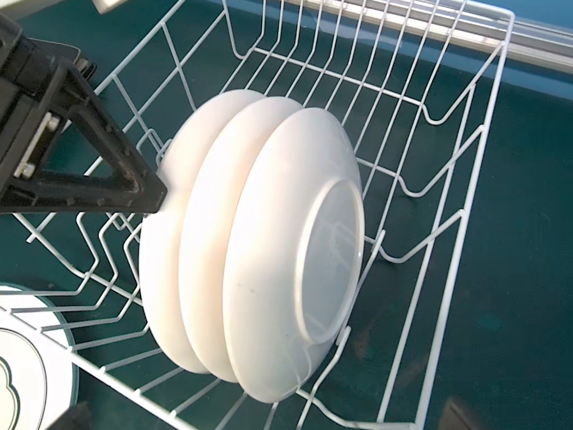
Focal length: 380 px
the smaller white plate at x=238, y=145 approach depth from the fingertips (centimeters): 15.6
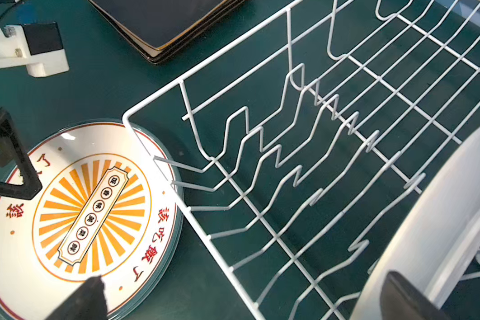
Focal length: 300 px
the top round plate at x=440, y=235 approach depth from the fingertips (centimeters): 6.2
